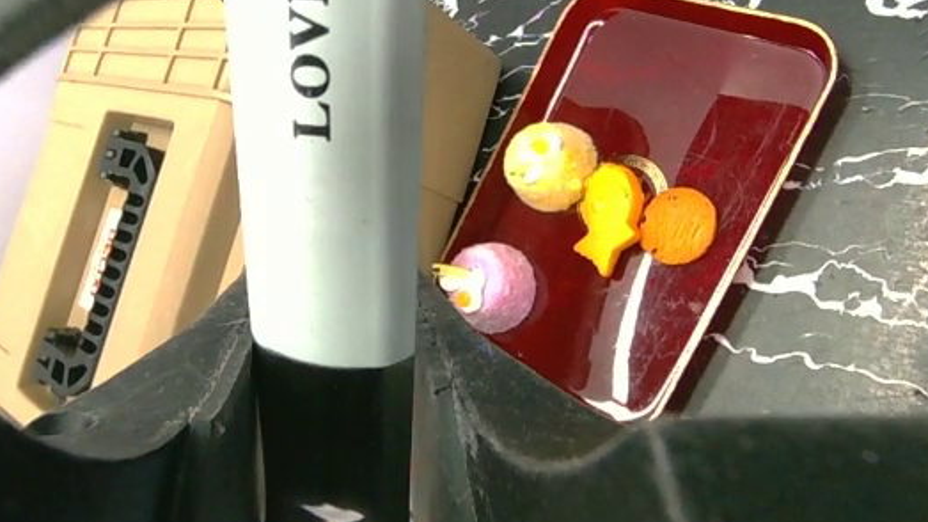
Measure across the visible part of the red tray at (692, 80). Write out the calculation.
Actual size: about 16.1 cm
Opposite edges: (513, 117), (751, 241)
Size in the image = sqrt((751 - 513)^2 + (241 - 117)^2) = 268 px
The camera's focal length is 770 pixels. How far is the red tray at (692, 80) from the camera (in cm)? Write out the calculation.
Distance = focal length * actual size / size in the image = 770 * 16.1 / 268 = 46.3 cm
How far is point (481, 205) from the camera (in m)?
0.50
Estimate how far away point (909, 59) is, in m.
0.37
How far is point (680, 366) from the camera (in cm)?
38.6
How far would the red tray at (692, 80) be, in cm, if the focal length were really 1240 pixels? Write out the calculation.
Distance = focal length * actual size / size in the image = 1240 * 16.1 / 268 = 74.5 cm
